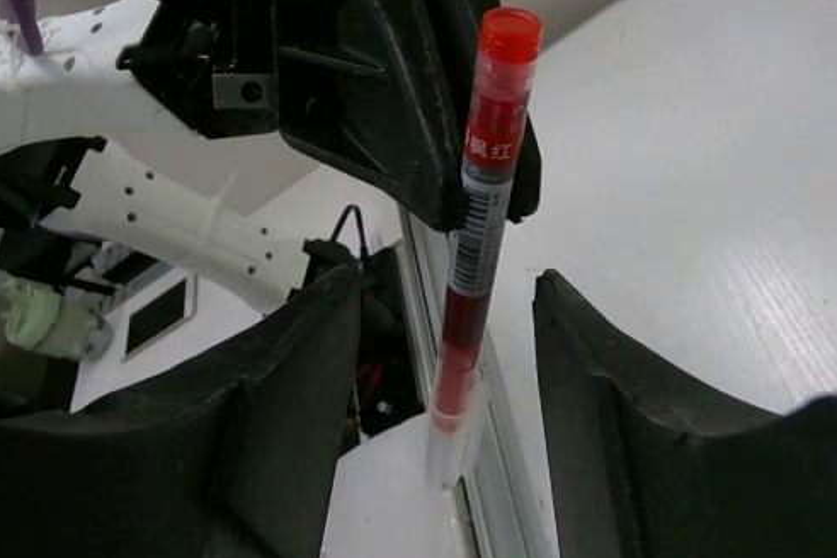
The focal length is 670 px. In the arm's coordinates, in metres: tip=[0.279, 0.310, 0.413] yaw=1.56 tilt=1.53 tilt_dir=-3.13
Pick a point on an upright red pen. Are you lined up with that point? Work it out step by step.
Upright red pen: at (482, 184)
Where the gripper would land, going straight down: (786, 552)
Offset right in the image ≈ 0.026 m, after correcting for the viewing angle (in raw pixels, the point is left of the landing spot)
Offset up in the image ≈ -0.003 m
Image right, in the arm's axes = (cos(yaw), sin(yaw)) = (cos(1.56), sin(1.56)) = (0.011, 1.000)
Image up, in the arm's axes = (-sin(yaw), cos(yaw)) = (-1.000, 0.011)
Move = offset right * image right + offset up * image up = 0.026 * (0.011, 1.000) + (-0.003) * (-1.000, 0.011) = (0.003, 0.026) m
Goal = tip + move = (0.279, 0.310) + (0.003, 0.026) = (0.282, 0.336) m
Length of the move = sqrt(0.003^2 + 0.026^2) = 0.026 m
Lined up (within 0.02 m)? 0.026 >= 0.02, so no
